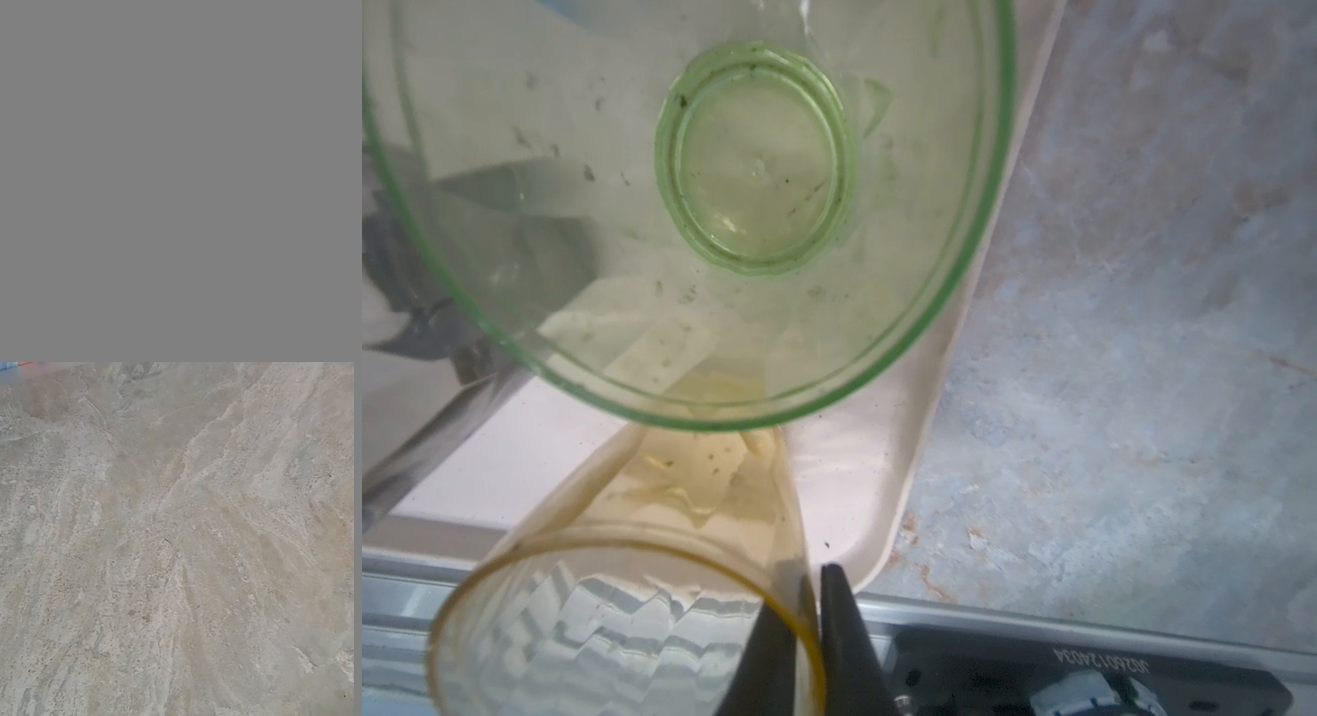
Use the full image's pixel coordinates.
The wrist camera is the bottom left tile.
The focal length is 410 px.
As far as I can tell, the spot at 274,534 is thirty-seven centimetres from the camera.
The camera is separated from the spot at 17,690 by thirty-five centimetres.
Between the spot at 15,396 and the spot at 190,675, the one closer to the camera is the spot at 190,675.
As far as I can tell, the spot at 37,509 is thirty-nine centimetres from the camera.
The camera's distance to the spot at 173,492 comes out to thirty-nine centimetres.
